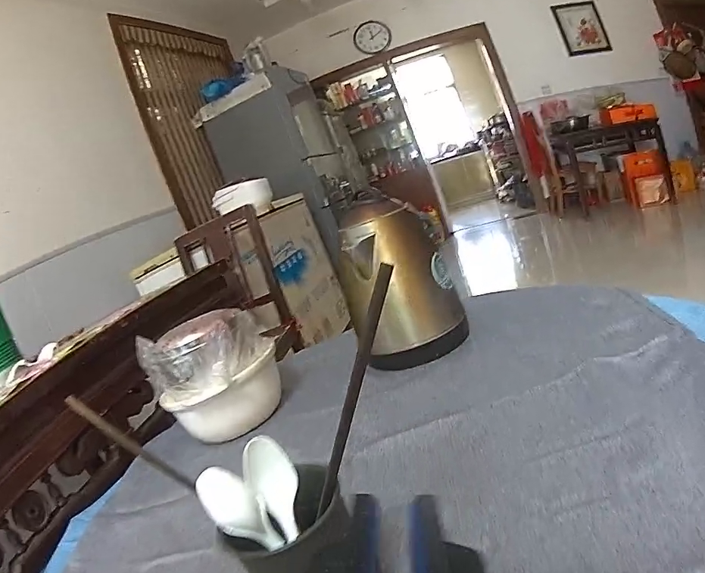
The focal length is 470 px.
Need depth of the point at column 14, row 359 from the camera. Give it in cm.
Answer: Approx. 81 centimeters.
which of the point at column 280, row 41 and the point at column 148, row 244 does the camera see from farther away
Answer: The point at column 280, row 41.
How far is it from the point at column 14, row 359 over to the point at column 148, row 244 in cm?
Answer: Approx. 154 centimeters.
At what distance from the camera does the point at column 315, row 249 appear in cm?
Answer: Approx. 268 centimeters.
Work out how far the point at column 616, row 54 is from the camera's viewpoint. Give it in cm.
Answer: Approx. 356 centimeters.
